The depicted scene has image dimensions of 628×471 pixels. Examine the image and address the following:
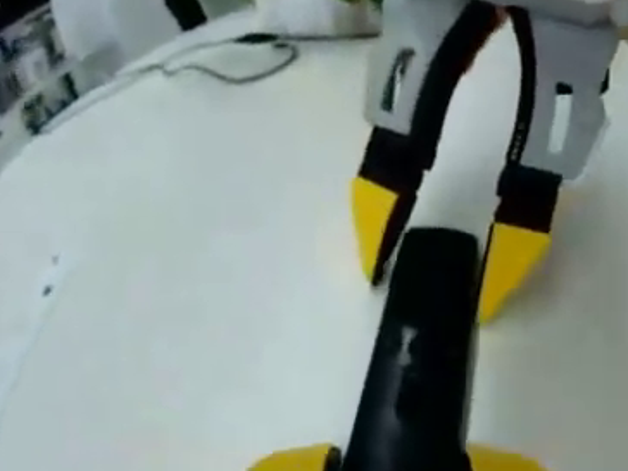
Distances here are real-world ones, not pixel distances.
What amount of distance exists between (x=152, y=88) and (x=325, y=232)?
0.495 metres

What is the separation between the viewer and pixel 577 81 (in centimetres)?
9.5

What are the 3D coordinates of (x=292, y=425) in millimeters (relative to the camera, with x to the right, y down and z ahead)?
(-12, 77, 136)

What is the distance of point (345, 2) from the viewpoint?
471 millimetres

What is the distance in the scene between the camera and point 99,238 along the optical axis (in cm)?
26.1

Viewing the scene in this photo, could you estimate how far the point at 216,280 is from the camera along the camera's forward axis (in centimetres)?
20.2

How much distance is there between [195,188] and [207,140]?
78mm

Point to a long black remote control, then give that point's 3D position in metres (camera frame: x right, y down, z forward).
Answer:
(409, 406), at (0.030, 0.057, 0.109)

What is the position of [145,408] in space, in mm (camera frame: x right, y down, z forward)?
(-88, 80, 153)

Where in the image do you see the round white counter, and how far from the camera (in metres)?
(125, 337), 0.187 metres

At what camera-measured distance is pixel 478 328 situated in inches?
5.85

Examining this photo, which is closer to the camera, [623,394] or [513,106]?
[623,394]

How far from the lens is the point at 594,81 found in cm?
9.1

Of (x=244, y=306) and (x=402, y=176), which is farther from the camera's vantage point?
(x=244, y=306)

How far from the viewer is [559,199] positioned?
0.197 metres

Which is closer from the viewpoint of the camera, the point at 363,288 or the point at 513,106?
the point at 363,288

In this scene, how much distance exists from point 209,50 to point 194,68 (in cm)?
11.4

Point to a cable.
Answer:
(238,80)

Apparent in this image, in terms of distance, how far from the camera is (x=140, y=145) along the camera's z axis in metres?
0.367

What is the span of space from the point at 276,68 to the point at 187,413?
16.76 inches
